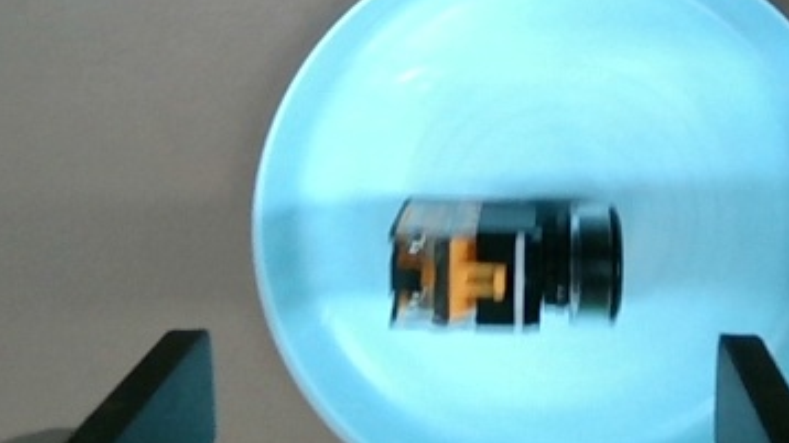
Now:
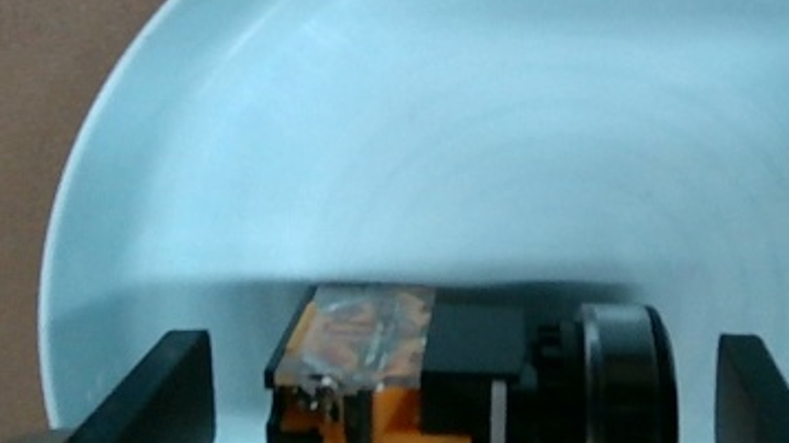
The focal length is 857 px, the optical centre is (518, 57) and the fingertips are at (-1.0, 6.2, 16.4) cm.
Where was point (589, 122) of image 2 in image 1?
[575, 97]
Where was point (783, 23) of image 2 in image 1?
[691, 39]
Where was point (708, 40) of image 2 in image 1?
[647, 49]
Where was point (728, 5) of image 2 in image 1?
[658, 28]
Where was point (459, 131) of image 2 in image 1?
[496, 103]
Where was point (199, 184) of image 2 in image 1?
[342, 137]
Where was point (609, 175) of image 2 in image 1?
[587, 129]
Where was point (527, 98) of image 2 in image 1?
[537, 83]
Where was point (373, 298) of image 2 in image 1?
[446, 203]
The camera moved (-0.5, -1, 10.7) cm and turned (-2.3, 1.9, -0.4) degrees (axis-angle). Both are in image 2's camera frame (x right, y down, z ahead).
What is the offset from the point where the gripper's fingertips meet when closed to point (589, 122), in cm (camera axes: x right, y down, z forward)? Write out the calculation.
Same point in image 1: (575, 97)
Lens distortion: small
With the camera's turn undone = (575, 97) rotated by (2.3, -1.9, 0.4) degrees = (546, 63)
Parallax in y = 63 - 122 = -59 px
Pixels from centre = 63 - 57 = 6 px
Depth = (focal length * move down - pixels from centre * move ahead) / parallax = (857 * (-1) - 6 * 10.7) / (-59) = (-857 - 64.2) / (-59) = -921.2 / (-59) = 15.6 cm
Right of the camera = (x - centre x) * depth / focal length = (589 - 518) * 15.6 / 857 = 1.3 cm
Down from the camera = (y - centre y) * depth / focal length = (122 - 57) * 15.6 / 857 = 1.2 cm
Offset = (right, down, depth) - fingertips = (1.3, 1.2, 15.6) - (-1.0, 6.2, 16.4) = (2.3, -5.0, -0.8) cm
Between the fingers? no
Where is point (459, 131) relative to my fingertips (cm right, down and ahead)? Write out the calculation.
Same point in image 1: (496, 103)
Lens distortion: small
With the camera's turn undone = (496, 103) rotated by (2.3, -1.9, 0.4) degrees = (467, 68)
Parallax in y = 68 - 131 = -63 px
Pixels from centre = 68 - 57 = 11 px
Depth = (focal length * move down - pixels from centre * move ahead) / parallax = (857 * (-1) - 11 * 10.7) / (-63) = (-857 - 117.7) / (-63) = -974.7 / (-63) = 15.5 cm
Right of the camera = (x - centre x) * depth / focal length = (459 - 518) * 15.5 / 857 = -1.1 cm
Down from the camera = (y - centre y) * depth / focal length = (131 - 57) * 15.5 / 857 = 1.3 cm
Offset = (right, down, depth) - fingertips = (-1.1, 1.3, 15.5) - (-1.0, 6.2, 16.4) = (-0.1, -4.9, -0.9) cm
Between the fingers? no
